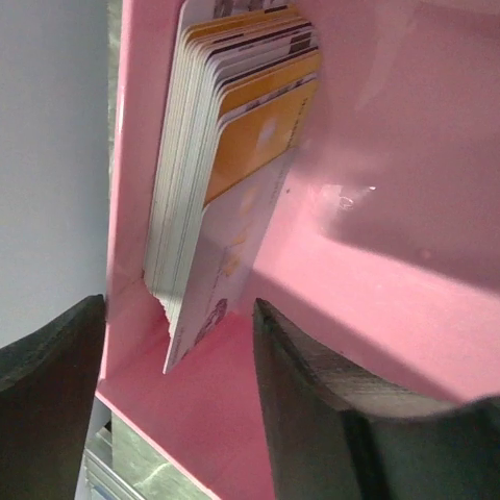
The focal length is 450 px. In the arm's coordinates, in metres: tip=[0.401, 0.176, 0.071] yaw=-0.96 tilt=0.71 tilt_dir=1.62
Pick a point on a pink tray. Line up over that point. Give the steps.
Pink tray: pixel (447, 260)
Spot straight below the gripper: (190, 295)
Error right in the image ≈ 0.068 m
Error up in the image ≈ 0.016 m
Image right, in the arm's axes = (cos(yaw), sin(yaw)) = (cos(-0.96), sin(-0.96)) = (0.574, -0.819)
Image up, in the arm's axes = (-sin(yaw), cos(yaw)) = (0.819, 0.574)
Move = error right · image right + error up · image up = 0.068 · (0.574, -0.819) + 0.016 · (0.819, 0.574) = (0.052, -0.047) m
Goal = tip + move = (0.401, 0.176) + (0.052, -0.047) = (0.453, 0.129) m
Length of the move = √(0.052² + (-0.047)²) = 0.070 m
Lined up already (within 0.02 m)? 0.070 ≥ 0.02, so no
